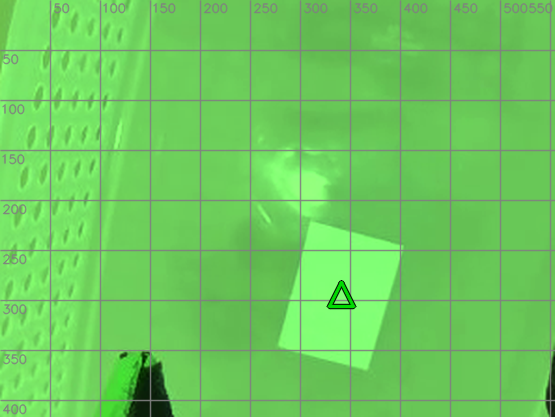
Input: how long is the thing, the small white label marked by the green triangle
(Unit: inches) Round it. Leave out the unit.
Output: 2
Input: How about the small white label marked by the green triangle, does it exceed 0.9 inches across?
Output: yes
